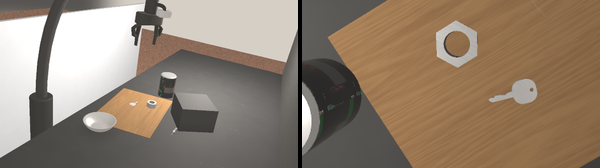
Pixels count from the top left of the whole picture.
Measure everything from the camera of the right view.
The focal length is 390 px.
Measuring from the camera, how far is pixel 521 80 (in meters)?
0.384

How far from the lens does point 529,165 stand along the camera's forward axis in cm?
39.9

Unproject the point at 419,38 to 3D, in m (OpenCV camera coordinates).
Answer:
(-0.030, -0.045, 0.390)

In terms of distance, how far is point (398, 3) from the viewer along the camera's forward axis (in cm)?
38.7

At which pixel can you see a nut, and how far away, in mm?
[443, 46], 369 mm

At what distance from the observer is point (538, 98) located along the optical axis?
389 mm

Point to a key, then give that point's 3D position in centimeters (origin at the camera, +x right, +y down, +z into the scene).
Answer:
[518, 92], at (6.9, 0.9, 38.6)

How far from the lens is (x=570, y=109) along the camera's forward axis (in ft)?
1.271

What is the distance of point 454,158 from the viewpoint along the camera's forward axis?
40.4cm

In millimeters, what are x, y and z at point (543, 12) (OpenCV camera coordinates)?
(91, -70, 377)

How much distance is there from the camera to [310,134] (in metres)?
0.296

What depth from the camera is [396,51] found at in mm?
394
